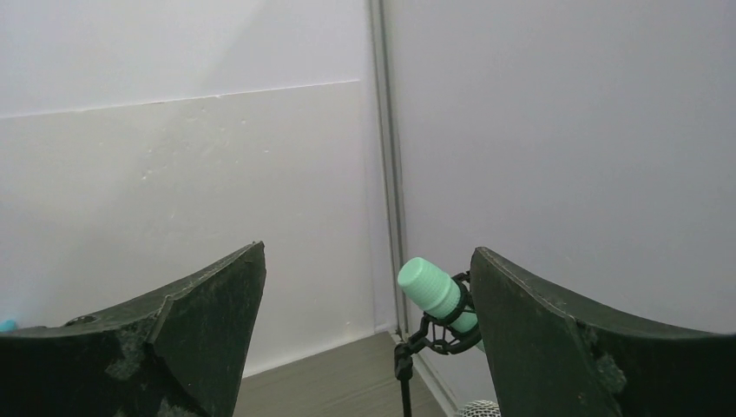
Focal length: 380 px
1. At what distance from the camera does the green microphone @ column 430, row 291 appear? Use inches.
13.9
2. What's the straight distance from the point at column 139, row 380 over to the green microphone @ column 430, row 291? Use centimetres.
30.0
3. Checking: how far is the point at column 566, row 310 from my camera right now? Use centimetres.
8.2
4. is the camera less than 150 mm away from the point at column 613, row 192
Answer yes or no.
No.
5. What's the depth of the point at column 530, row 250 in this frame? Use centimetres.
45.0
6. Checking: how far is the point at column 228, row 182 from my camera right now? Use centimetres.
70.1
